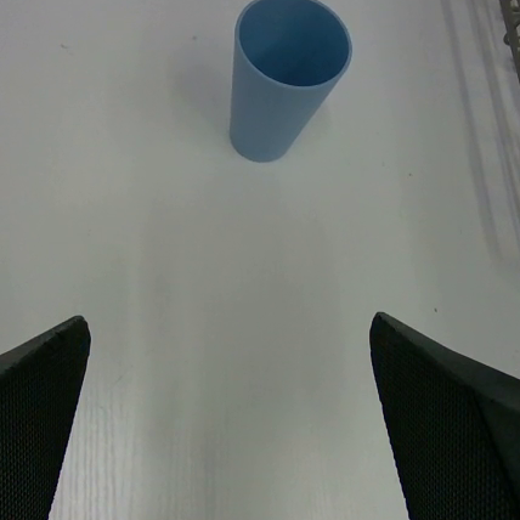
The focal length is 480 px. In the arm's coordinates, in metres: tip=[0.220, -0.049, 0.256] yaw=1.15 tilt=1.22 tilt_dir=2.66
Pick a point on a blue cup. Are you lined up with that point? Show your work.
Blue cup: at (292, 44)
Spot straight below the gripper: (185, 389)
Error right in the image ≈ 0.077 m
Error up in the image ≈ 0.269 m
Image right, in the arm's axes = (cos(yaw), sin(yaw)) = (cos(1.15), sin(1.15)) = (0.408, 0.913)
Image up, in the arm's axes = (-sin(yaw), cos(yaw)) = (-0.913, 0.408)
Move = error right · image right + error up · image up = 0.077 · (0.408, 0.913) + 0.269 · (-0.913, 0.408) = (-0.214, 0.180) m
New position = tip + move = (0.220, -0.049) + (-0.214, 0.180) = (0.006, 0.131) m
Distance to move = √((-0.214)² + 0.180²) = 0.280 m
Lined up (within 0.02 m)? 0.280 ≥ 0.02, so no
